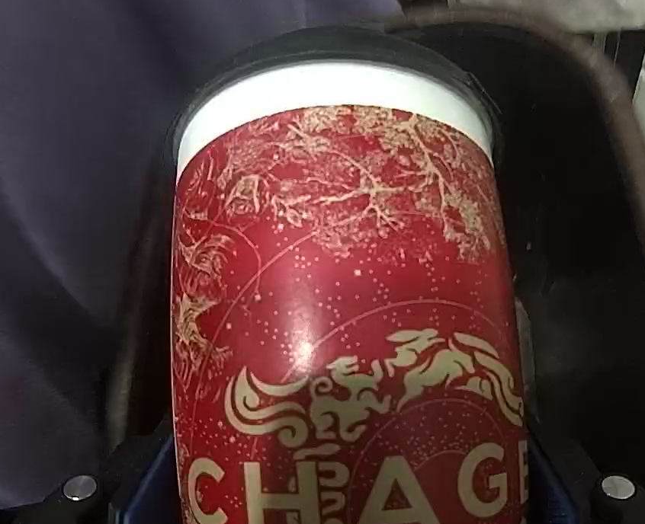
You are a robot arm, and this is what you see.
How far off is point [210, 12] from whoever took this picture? 199mm
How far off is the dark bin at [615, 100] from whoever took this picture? 147mm
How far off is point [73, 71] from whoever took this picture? 143mm
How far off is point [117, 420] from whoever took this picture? 162mm
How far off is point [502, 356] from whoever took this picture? 81mm
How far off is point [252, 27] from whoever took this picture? 224mm
